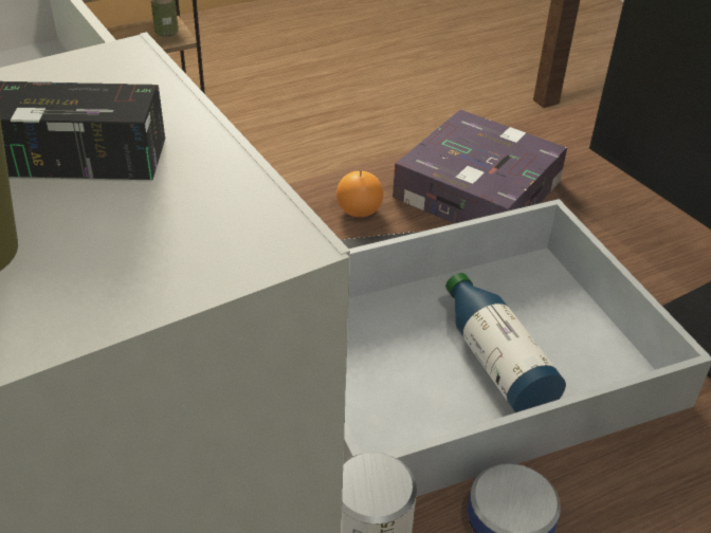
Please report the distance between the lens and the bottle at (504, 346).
That's 0.974 metres.
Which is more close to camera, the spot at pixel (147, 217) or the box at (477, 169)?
The spot at pixel (147, 217) is in front.
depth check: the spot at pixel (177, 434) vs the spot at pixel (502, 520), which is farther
The spot at pixel (502, 520).
